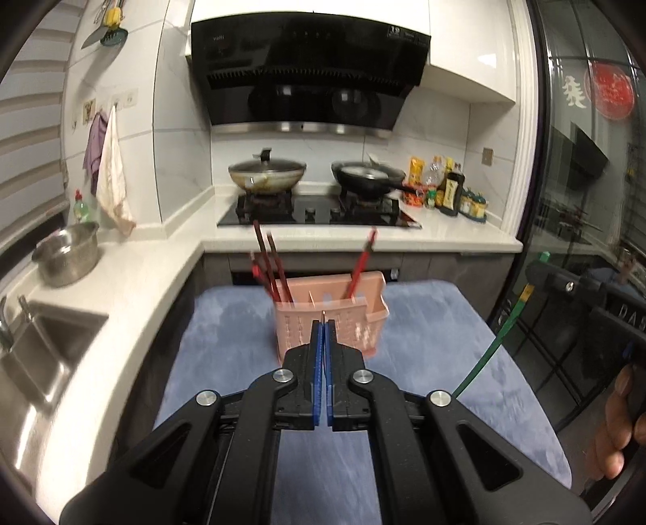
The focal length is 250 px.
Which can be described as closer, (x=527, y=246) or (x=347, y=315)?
(x=347, y=315)

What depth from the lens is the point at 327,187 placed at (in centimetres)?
124.5

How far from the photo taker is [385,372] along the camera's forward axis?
0.406m

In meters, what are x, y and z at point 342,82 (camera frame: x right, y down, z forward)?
(0.078, -0.751, 0.838)

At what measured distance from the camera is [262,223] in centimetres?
83.9

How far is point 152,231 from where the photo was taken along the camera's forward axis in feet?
2.182

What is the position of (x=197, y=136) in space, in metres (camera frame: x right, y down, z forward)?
(-0.550, -0.550, 0.885)

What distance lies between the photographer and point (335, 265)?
0.822 metres

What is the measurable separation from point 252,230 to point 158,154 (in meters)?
0.410

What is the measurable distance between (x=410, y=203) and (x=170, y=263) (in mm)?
1088

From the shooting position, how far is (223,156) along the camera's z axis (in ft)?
3.666

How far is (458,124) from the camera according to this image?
3.750ft

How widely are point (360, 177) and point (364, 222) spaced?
0.568ft

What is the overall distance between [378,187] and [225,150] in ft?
2.580

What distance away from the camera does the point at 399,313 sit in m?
0.549

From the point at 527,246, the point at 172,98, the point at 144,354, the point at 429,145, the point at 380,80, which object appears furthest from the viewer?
the point at 429,145

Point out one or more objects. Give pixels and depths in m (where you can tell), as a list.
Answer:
- sink (36, 347)
- glass door (586, 242)
- pink perforated utensil holder (343, 319): 0.368 m
- blue mat (226, 335): 0.458 m
- white counter (133, 279): 0.490 m

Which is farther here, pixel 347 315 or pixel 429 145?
pixel 429 145
